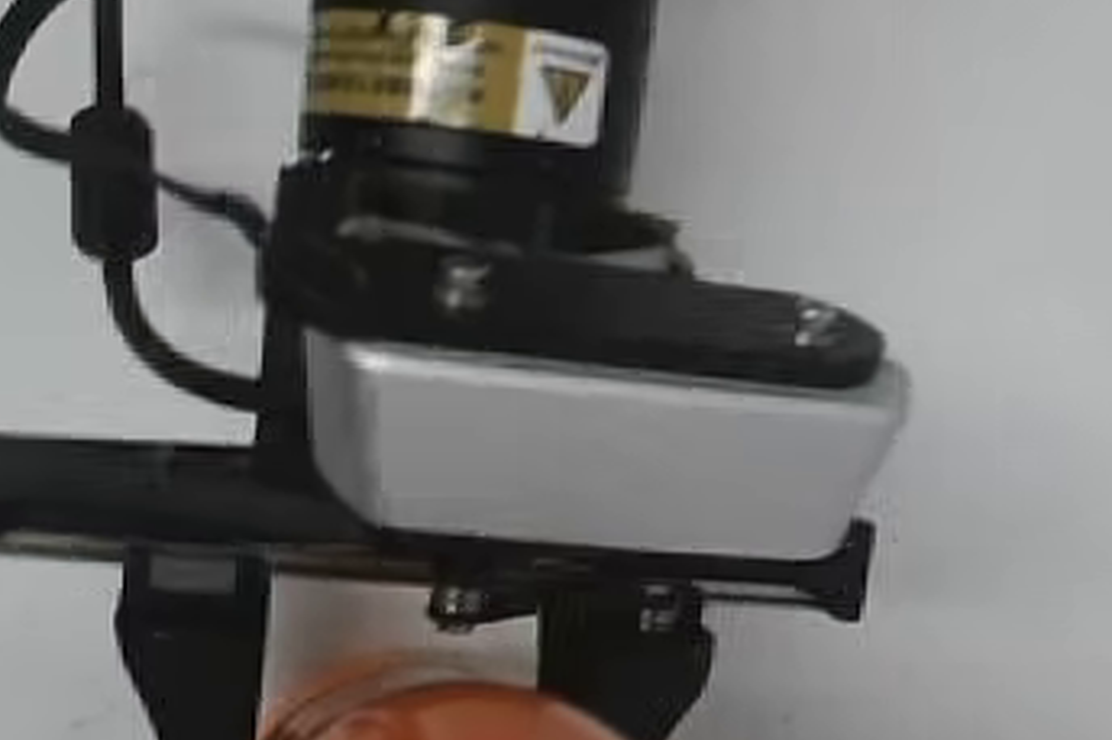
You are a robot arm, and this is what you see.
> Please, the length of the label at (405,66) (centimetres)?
5.6 centimetres
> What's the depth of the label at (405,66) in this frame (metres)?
0.291 metres
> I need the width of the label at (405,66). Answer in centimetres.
1.9 centimetres
